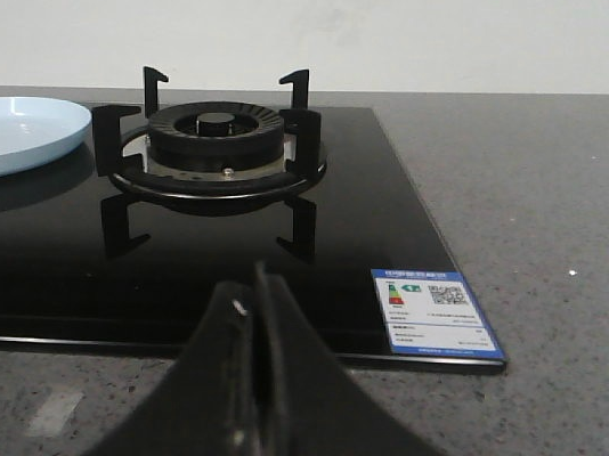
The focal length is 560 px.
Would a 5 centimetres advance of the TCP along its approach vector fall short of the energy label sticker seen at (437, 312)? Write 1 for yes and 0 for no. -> 1
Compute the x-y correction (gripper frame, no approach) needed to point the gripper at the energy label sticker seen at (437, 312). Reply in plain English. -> Move the gripper 8.8 centimetres right and 8.4 centimetres down.
